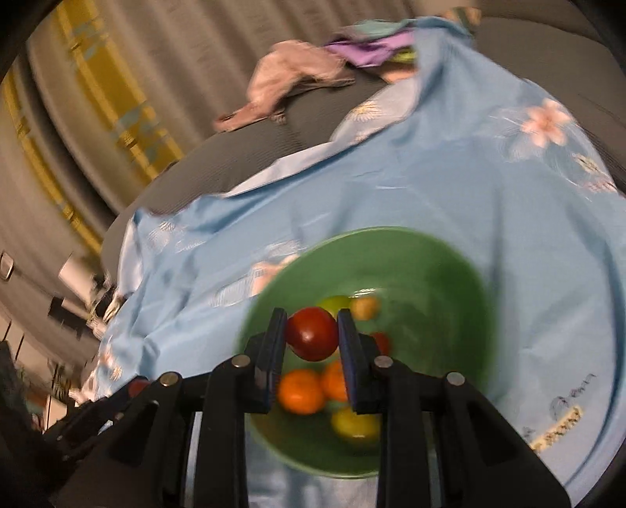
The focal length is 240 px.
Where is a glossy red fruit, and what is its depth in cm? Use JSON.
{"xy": [312, 339], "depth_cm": 11.3}
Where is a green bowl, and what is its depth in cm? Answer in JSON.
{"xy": [442, 274], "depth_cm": 18.1}
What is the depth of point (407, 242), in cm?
19.9
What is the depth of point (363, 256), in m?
0.232
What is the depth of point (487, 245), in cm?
22.3
